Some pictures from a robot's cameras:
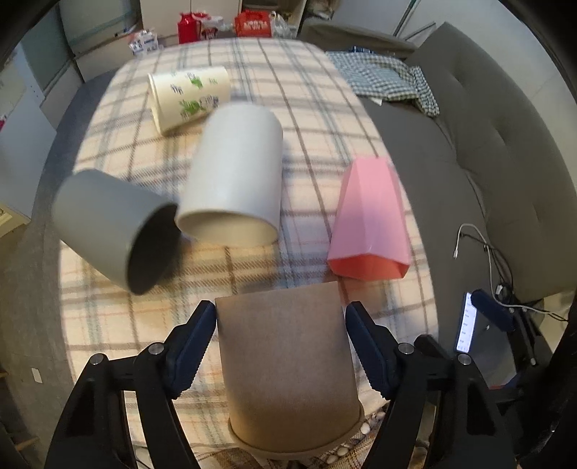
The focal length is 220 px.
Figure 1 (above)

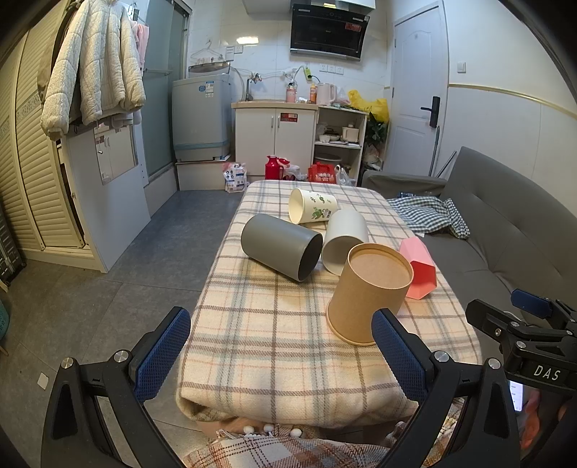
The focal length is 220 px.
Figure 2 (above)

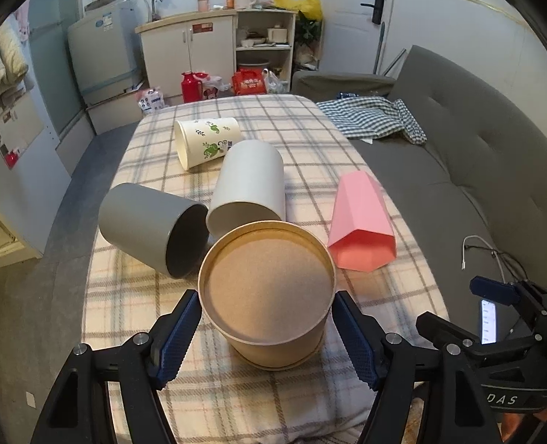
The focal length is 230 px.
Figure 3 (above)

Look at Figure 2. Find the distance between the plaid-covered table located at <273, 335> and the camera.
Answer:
233 mm
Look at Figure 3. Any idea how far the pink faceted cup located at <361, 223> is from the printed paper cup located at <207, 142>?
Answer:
207 mm
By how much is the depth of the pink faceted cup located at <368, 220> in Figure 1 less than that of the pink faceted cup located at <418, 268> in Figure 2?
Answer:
116 mm
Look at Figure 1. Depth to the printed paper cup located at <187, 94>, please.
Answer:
160 mm
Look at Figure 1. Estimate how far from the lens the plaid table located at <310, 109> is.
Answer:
241 mm
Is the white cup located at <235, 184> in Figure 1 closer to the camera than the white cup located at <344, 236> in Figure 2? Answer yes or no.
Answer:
Yes
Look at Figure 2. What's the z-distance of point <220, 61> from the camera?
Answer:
1571 mm
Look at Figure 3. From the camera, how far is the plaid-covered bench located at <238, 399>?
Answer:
137 mm
